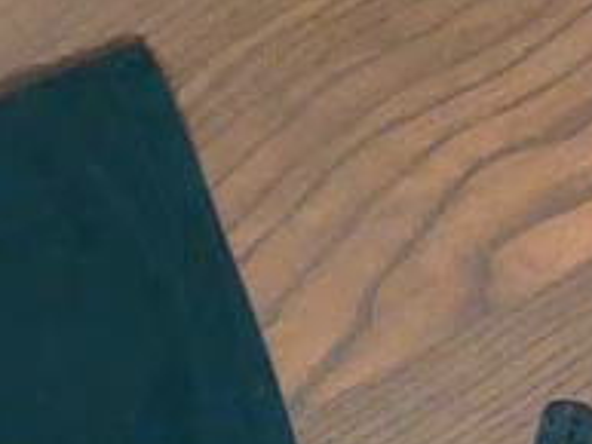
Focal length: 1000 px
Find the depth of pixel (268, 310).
13.8 inches.
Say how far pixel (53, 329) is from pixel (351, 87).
5.3 inches.
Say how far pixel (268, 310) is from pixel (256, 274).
0.5 inches.
